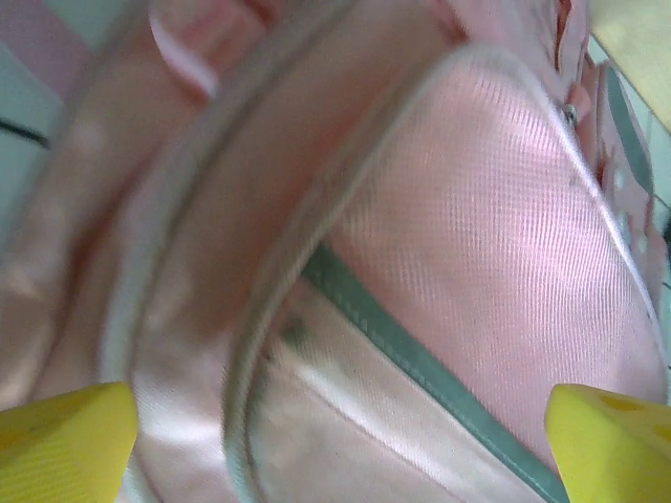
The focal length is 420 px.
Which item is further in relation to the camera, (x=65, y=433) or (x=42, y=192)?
(x=42, y=192)

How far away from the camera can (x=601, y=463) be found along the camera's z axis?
0.077 meters

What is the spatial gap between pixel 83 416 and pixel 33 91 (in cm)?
13.4

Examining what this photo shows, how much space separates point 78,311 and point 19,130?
69 millimetres

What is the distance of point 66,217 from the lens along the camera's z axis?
0.508 feet

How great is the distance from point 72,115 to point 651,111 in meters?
0.600

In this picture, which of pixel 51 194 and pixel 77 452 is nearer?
pixel 77 452

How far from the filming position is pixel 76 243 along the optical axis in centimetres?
15.6

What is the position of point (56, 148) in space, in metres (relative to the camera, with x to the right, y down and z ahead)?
(-0.105, -0.040, 0.155)

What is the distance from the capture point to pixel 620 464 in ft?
0.237

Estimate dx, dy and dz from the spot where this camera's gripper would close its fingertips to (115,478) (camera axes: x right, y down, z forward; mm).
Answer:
(-48, 14, -7)

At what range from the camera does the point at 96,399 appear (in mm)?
80

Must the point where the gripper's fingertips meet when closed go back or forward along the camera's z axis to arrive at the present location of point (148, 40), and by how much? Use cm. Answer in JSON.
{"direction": "forward", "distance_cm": 7.8}

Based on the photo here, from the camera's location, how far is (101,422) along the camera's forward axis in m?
0.081

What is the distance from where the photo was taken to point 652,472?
0.215 ft

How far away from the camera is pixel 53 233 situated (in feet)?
0.501

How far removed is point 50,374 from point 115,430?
0.281 ft

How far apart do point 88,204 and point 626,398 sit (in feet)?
0.582

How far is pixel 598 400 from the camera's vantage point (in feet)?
0.266

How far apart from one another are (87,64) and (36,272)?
83 mm

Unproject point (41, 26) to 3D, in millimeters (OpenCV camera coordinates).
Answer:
(-109, -85, 154)

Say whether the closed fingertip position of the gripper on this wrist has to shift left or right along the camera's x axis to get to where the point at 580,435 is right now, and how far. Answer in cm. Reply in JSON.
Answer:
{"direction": "right", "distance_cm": 4.8}

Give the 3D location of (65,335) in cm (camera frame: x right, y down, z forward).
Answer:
(-9.8, 3.0, 15.1)

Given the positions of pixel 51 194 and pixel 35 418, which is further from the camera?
pixel 51 194

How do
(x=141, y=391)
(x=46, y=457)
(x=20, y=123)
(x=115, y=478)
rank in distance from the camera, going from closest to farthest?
(x=46, y=457) < (x=115, y=478) < (x=141, y=391) < (x=20, y=123)

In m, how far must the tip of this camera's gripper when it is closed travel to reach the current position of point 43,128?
0.148

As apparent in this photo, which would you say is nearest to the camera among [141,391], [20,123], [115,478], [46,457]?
[46,457]
